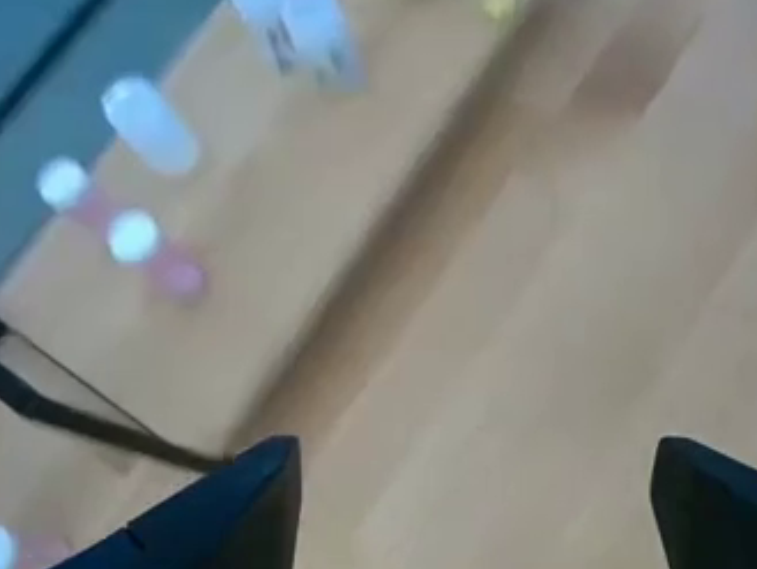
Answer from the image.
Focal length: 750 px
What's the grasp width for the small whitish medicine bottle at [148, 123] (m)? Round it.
~0.03 meters.
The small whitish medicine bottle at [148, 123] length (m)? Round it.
~0.06 meters.
